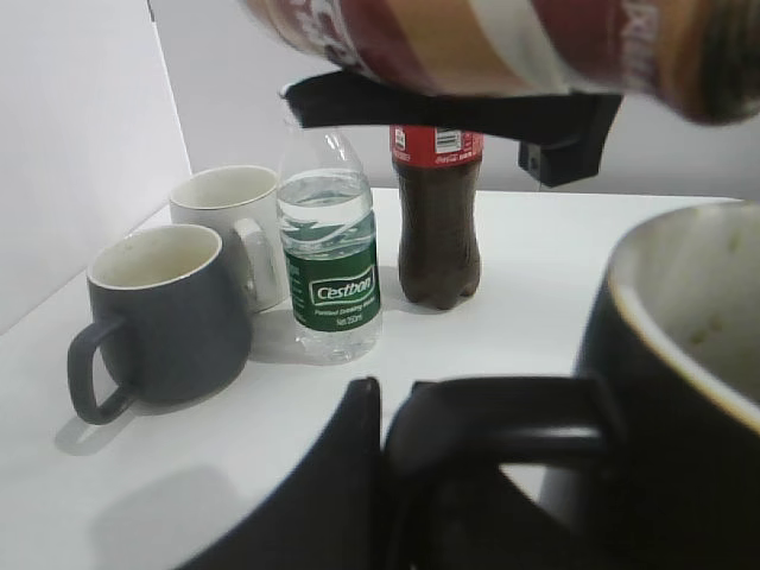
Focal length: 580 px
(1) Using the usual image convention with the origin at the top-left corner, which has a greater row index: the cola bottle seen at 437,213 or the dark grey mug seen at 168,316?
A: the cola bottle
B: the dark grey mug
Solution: B
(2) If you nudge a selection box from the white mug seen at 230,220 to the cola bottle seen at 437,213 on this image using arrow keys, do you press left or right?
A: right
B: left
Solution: A
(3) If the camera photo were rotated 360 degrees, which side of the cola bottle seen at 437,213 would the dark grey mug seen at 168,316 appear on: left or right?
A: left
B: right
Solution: A
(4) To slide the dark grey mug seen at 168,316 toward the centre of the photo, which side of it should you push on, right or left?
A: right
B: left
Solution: B
